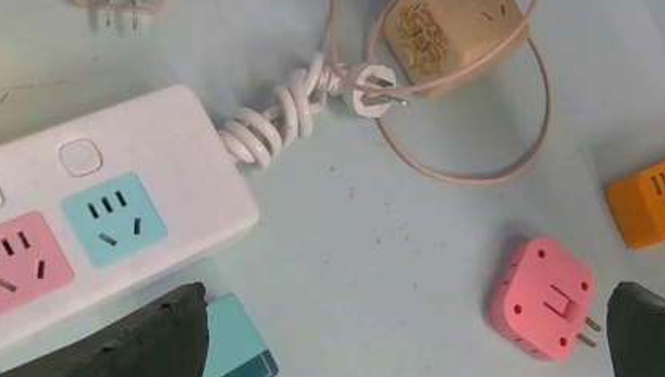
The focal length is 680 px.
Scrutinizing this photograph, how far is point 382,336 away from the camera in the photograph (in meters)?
0.37

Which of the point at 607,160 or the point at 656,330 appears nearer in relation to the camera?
the point at 656,330

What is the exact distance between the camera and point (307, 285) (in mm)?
361

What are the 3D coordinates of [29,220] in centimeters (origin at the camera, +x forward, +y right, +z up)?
(29.7, -12.4, -1.4)

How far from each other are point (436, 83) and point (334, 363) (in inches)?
6.62

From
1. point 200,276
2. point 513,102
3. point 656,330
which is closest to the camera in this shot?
point 656,330

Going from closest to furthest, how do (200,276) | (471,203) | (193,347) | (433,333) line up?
(193,347) < (200,276) < (433,333) < (471,203)

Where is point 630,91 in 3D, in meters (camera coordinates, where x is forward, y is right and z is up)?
(0.489, 0.223, 0.073)

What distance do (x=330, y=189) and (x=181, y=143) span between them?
0.09m

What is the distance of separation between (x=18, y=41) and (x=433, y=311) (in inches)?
9.91

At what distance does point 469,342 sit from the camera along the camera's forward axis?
15.07 inches

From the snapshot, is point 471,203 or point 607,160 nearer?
point 471,203

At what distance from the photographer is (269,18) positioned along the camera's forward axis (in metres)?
0.40

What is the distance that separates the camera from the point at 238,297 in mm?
323

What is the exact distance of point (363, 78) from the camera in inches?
14.96

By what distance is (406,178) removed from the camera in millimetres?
400

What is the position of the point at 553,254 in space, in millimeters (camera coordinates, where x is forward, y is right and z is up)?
(402, 135, -40)

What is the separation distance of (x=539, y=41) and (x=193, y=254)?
0.951ft

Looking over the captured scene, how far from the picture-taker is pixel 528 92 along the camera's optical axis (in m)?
0.45

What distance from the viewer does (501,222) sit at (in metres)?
0.41

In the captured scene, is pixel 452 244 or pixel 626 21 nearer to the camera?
pixel 452 244

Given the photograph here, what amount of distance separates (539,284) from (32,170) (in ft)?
0.89

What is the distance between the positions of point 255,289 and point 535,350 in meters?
0.17
